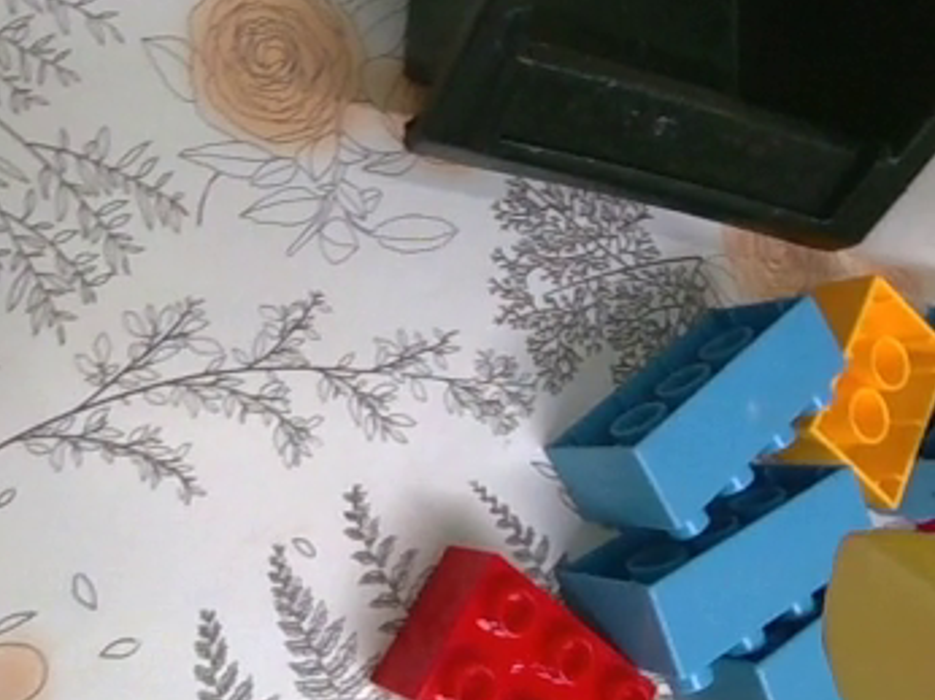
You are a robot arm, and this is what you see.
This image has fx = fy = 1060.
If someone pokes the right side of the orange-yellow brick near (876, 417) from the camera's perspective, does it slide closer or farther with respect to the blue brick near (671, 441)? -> closer
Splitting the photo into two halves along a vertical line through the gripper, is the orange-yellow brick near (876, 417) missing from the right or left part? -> left
